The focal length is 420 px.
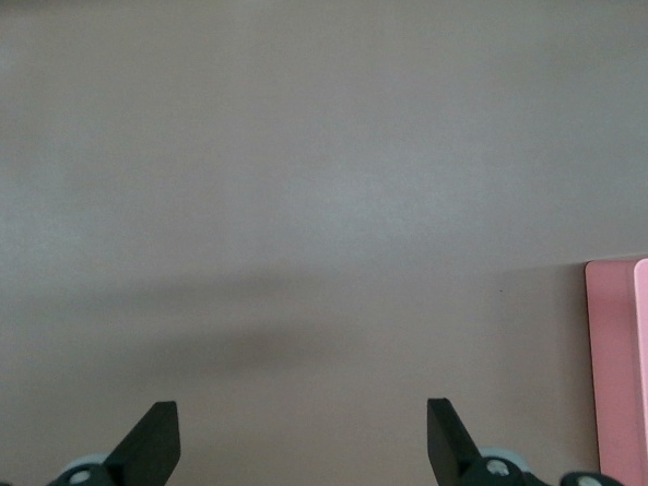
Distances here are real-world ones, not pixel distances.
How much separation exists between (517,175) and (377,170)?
18.5cm

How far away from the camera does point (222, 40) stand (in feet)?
1.774

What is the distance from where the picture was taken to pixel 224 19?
1.773 ft

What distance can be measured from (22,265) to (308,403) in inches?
15.93

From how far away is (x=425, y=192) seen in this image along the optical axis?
1.795 feet

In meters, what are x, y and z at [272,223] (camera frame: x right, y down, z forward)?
(-0.065, -0.025, 0.544)

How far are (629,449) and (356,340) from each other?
1.142 ft

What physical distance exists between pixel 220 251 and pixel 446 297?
0.980ft

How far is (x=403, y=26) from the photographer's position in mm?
544

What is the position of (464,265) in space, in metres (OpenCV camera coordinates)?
(0.185, 0.030, 0.549)

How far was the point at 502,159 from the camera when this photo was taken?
549mm

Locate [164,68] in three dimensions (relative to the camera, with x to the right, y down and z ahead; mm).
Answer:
(-202, -221, 540)

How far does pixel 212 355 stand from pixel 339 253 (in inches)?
8.22

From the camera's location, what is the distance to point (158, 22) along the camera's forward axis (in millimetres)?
539

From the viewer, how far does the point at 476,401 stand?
0.550 metres

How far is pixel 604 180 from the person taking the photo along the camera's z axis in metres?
0.551

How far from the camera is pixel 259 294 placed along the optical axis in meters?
0.544

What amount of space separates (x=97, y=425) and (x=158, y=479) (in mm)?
502
